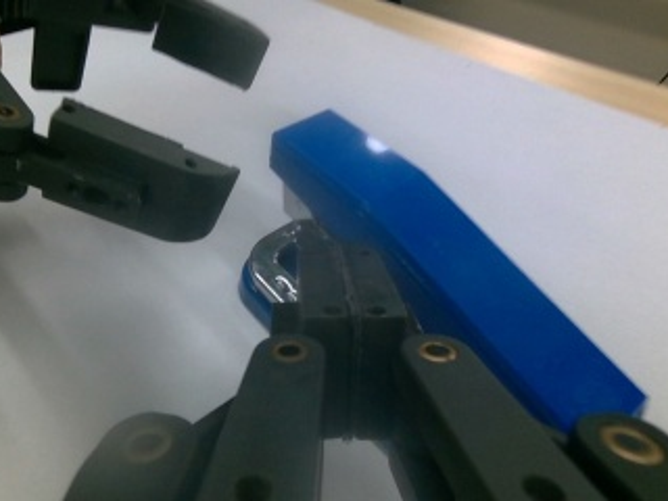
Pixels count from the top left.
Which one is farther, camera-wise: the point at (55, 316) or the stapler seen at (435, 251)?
the point at (55, 316)
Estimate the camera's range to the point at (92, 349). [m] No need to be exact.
approximately 0.14 m
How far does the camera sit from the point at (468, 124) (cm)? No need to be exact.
approximately 25 cm
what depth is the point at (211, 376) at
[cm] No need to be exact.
approximately 14 cm
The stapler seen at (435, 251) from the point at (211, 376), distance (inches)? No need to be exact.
approximately 3 in
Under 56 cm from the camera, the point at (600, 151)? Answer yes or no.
yes
